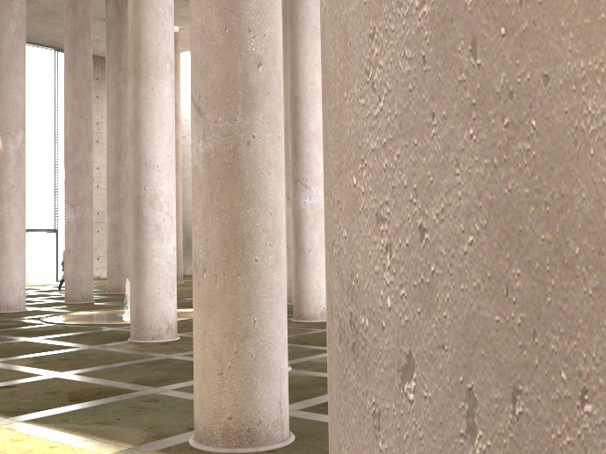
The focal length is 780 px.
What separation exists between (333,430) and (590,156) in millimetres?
766

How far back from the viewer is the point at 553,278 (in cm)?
134

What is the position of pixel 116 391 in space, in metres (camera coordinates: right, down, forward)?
(-2.11, 1.85, 8.87)

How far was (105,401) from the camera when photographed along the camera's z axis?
8302mm

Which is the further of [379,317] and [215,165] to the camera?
[215,165]

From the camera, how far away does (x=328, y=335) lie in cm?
169

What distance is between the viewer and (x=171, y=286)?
1336cm

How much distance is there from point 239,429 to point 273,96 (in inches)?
107

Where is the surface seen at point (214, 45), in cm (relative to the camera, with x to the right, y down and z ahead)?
(-73, -149, 634)

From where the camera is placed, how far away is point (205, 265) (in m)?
6.37

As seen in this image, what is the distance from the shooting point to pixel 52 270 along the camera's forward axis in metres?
34.4

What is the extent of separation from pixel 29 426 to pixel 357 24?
6679 mm

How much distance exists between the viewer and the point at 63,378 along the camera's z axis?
32.1 feet

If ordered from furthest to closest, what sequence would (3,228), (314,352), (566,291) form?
(3,228), (314,352), (566,291)

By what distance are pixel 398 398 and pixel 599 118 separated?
615mm

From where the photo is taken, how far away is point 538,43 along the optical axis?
1.35 m

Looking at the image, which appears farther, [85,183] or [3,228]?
[85,183]

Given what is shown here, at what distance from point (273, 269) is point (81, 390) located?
3.75 meters

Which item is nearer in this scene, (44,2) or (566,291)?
(566,291)

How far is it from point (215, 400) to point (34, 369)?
515cm

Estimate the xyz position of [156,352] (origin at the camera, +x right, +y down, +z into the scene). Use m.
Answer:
(-2.23, 1.90, 11.90)

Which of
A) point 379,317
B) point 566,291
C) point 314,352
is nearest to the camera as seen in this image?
point 566,291

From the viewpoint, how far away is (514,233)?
135 cm
